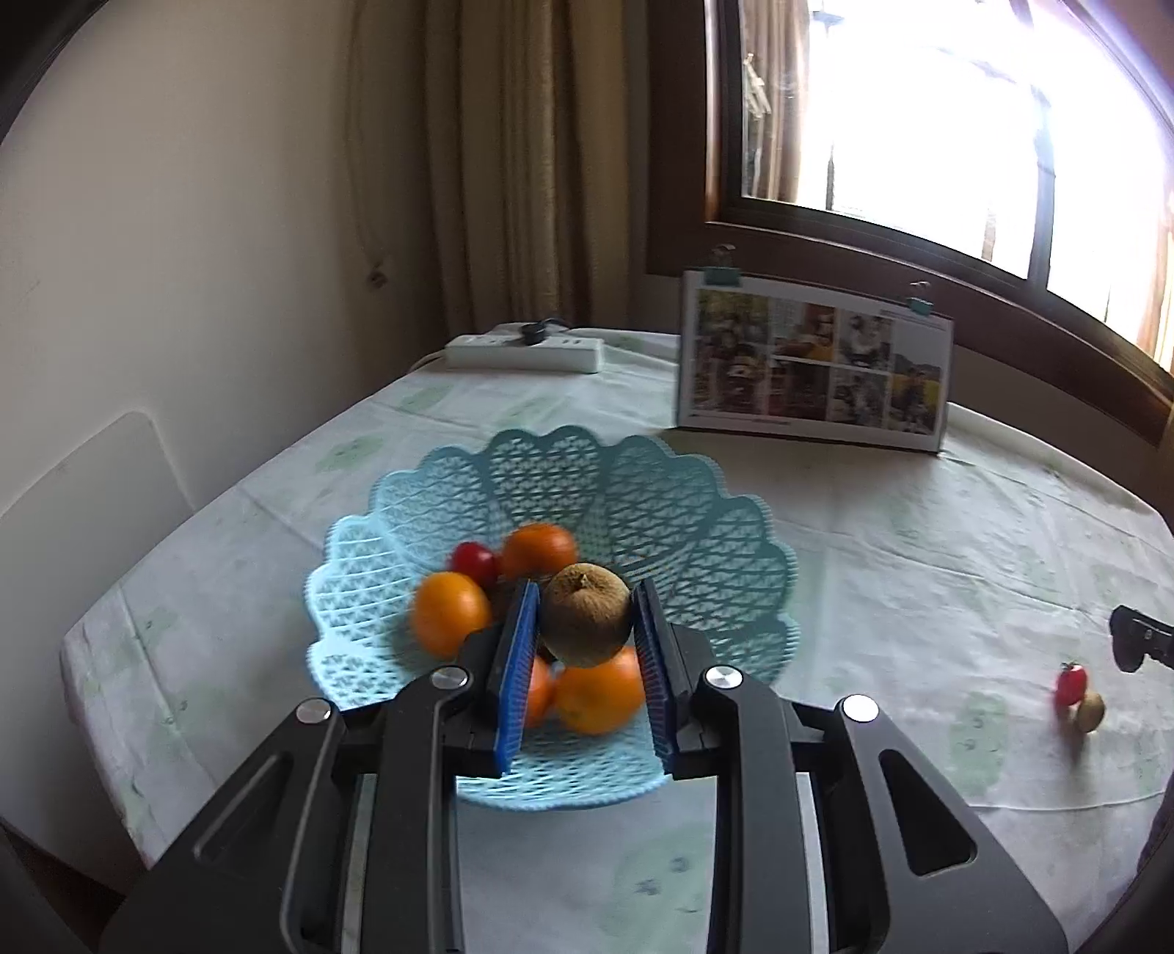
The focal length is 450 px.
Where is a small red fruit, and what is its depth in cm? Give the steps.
Position in the image: (475, 561)
Opposite edges: (454, 550), (499, 577)
Apparent size = sqrt((499 - 454)**2 + (577 - 550)**2) = 52 px
Actual size ~ 2.8 cm
Depth = focal length * actual size / apparent size = 450 * 2.8 / 52 = 24.2 cm
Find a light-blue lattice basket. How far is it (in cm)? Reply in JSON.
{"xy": [682, 505], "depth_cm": 24.8}
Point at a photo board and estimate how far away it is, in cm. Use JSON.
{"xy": [815, 370], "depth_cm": 36.1}
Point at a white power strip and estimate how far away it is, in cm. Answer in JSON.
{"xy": [525, 354], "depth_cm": 50.0}
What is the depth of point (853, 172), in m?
0.682
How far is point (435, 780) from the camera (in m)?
0.052
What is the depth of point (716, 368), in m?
0.373
